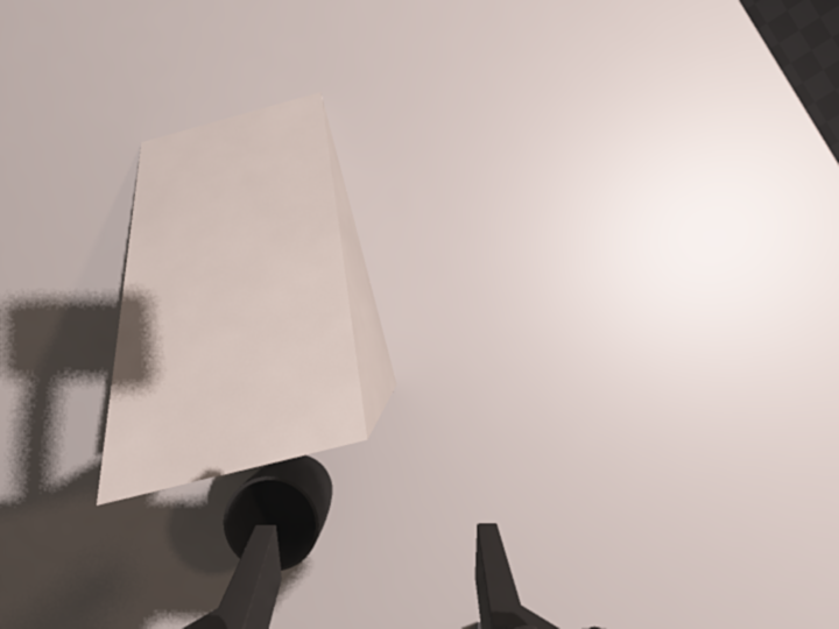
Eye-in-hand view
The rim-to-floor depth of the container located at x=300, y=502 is 4.8 centimeters.
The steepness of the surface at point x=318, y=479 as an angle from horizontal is 86°.
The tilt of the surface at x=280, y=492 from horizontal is 0°.
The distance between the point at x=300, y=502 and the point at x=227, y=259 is 15.0 centimeters.
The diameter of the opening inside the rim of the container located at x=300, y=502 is 4.5 centimeters.
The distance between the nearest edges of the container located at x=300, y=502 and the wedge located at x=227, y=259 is 2.1 centimeters.
